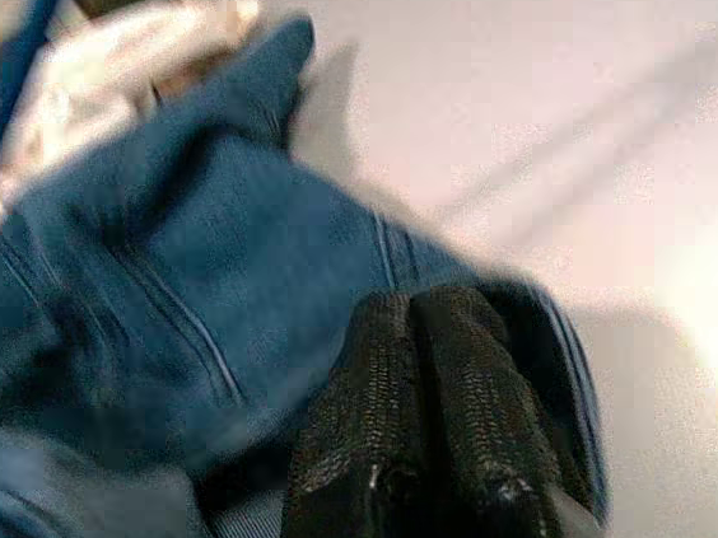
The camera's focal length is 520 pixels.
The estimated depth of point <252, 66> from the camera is 28.9 centimeters.
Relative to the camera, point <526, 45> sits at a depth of 25.7 centimeters.
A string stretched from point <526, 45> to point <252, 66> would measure 14.9 centimeters.
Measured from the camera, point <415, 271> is 16.8 centimeters away.
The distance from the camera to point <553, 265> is 16.9 centimeters.
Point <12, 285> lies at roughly 19.9 centimeters from the camera.
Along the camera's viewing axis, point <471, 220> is 20.1 centimeters out.
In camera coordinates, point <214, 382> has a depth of 17.3 centimeters.
